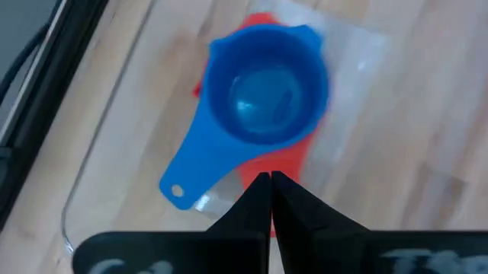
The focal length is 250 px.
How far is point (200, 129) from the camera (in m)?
0.159
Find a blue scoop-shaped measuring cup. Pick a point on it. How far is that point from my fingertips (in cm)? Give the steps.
Where the fingertips would meet: pixel (269, 182), depth ≈ 11.0 cm
Blue scoop-shaped measuring cup: pixel (249, 87), depth ≈ 17.8 cm
Forward = object depth - fingertip depth = 17.8 - 11.0 = 6.8 cm
Right of the fingertips ≈ -0.8 cm
Down from the fingertips ≈ -5.7 cm
Straight-line distance = √(forward² + right² + down²) = √(6.8² + (-0.8)² + (-5.7)²) = 8.9 cm
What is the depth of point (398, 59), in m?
0.208
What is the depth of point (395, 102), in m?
0.207
